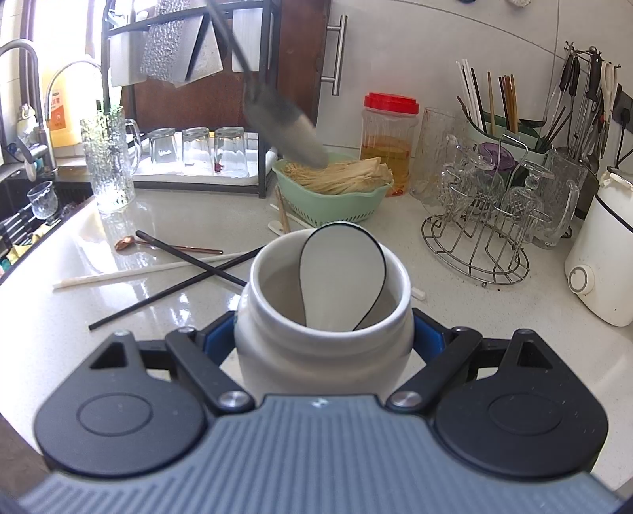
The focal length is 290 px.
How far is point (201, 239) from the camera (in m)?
0.35
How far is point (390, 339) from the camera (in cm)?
9.6
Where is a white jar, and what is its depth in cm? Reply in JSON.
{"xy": [287, 358], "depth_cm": 9.2}
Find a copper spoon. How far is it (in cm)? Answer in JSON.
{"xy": [128, 240], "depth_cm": 32.5}
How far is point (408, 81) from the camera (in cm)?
46.5
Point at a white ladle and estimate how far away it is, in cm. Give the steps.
Position in the image: (341, 266)
Endpoints: (300, 276), (385, 276)
Size in pixels = 385 - 300 = 85 px
Physical size ≈ 3.7 cm
Distance = focal length · physical size / size in pixels = 290 · 3.7 / 85 = 12.6 cm
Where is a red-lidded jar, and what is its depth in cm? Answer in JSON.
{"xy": [390, 116], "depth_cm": 42.8}
